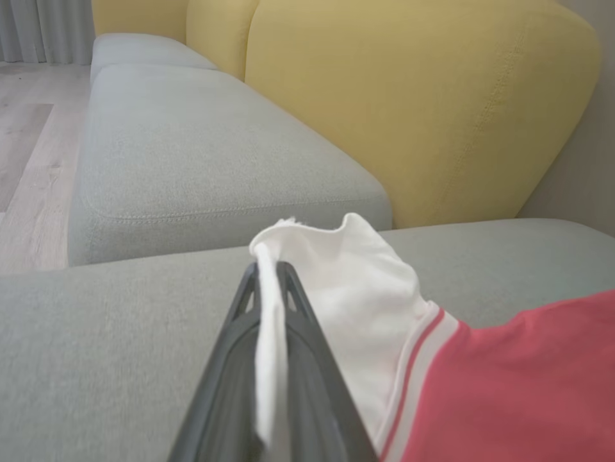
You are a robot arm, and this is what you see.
1. The yellow backrest @ (403,96) farther than the spot at pixel (101,231) by, in cm? Reply in plain English.
Approximately 26.7 cm.
2. What's the range from the camera to the spot at pixel (125,215), in cm? Reply in plain English.
Maybe 39.6 cm.
3. Need depth of the spot at pixel (184,153) from the camera. I need it in cm. Reply in plain English.
It's roughly 51.9 cm from the lens.
4. In this picture, how far from the camera is the spot at pixel (31,82), in cm? Reply in plain English.
Depth: 196.8 cm.
5. How far off is the spot at pixel (300,213) from whoever took this picture, in cm? Reply in plain English.
It's 51.7 cm away.
6. Camera distance of the spot at pixel (499,263), in cm? Reply in plain English.
Around 39.0 cm.
7. Where along the depth axis is the spot at pixel (532,57), counting from the camera, in cm? Reply in plain English.
It's 51.3 cm away.
